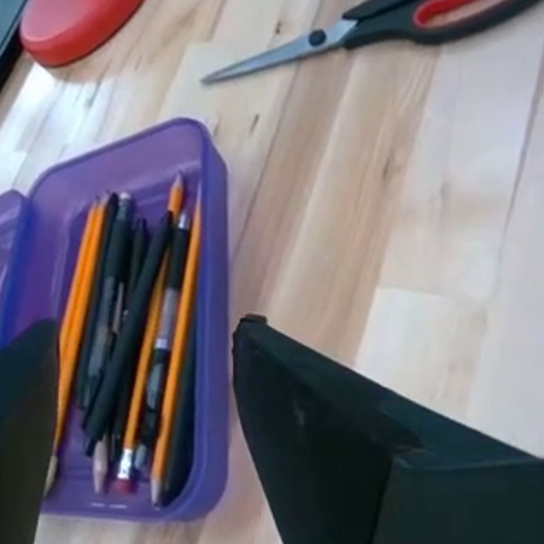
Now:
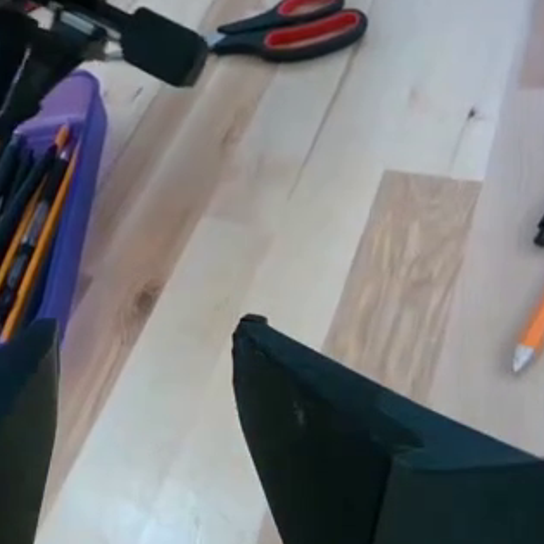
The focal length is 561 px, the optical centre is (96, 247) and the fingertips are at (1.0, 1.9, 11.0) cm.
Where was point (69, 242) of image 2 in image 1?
[212, 339]
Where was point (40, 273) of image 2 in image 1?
[185, 385]
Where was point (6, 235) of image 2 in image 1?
[134, 338]
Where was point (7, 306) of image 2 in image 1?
[153, 432]
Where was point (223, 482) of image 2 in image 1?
out of view
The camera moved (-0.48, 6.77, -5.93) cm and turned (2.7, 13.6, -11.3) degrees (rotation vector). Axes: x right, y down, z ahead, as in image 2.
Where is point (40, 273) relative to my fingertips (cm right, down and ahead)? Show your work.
Match in image 1: (185, 385)
Lens distortion: small
With the camera's turn undone = (185, 385) rotated by (-2.7, -13.6, 11.3) degrees = (20, 415)
Shift in y = 415 − 273 = 142 px
Pixels from centre = 415 − 247 = 168 px
Depth = (focal length × move down − pixels from centre × move ahead) ÷ shift = (561 × 6.77 − 168 × (-5.93)) ÷ 142 = (3797.97 − (-996.24)) ÷ 142 = 4794.21 ÷ 142 = 33.8 cm
Right of the camera = (x − centre x) × depth ÷ focal length = (40 − 96) × 33.8 ÷ 561 = -3.4 cm
Down from the camera = (y − centre y) × depth ÷ focal length = (273 − 247) × 33.8 ÷ 561 = 1.6 cm
From the fingertips = (right, down, depth) − fingertips = (-3.4, 1.6, 33.8) − (1.0, 1.9, 11.0) = (-4.4, -0.3, 22.8) cm
Between the fingers? no
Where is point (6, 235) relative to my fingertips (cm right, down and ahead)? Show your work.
Match in image 1: (134, 338)
Lens distortion: small
With the camera's turn undone = (134, 338) rotated by (-2.7, -13.6, 11.3) degrees = (-21, 360)
Shift in y = 360 − 235 = 125 px
Pixels from centre = 360 − 247 = 113 px
Depth = (focal length × move down − pixels from centre × move ahead) ÷ shift = (561 × 6.77 − 113 × (-5.93)) ÷ 125 = (3797.97 − (-670.09)) ÷ 125 = 4468.06 ÷ 125 = 35.7 cm
Right of the camera = (x − centre x) × depth ÷ focal length = (6 − 96) × 35.7 ÷ 561 = -5.7 cm
Down from the camera = (y − centre y) × depth ÷ focal length = (235 − 247) × 35.7 ÷ 561 = -0.8 cm
From the fingertips = (right, down, depth) − fingertips = (-5.7, -0.8, 35.7) − (1.0, 1.9, 11.0) = (-6.7, -2.7, 24.7) cm
Between the fingers? no
